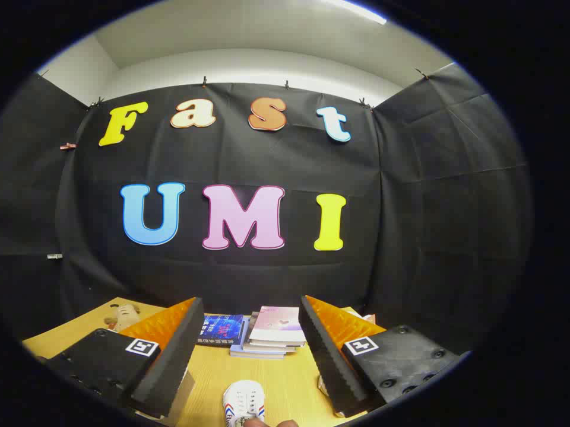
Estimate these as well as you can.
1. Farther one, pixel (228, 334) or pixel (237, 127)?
pixel (237, 127)
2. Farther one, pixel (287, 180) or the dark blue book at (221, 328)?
pixel (287, 180)
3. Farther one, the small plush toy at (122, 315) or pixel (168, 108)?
pixel (168, 108)
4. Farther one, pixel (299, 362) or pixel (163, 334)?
pixel (299, 362)
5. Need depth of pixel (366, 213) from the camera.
about 993 mm
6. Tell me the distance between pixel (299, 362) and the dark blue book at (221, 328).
about 274 mm
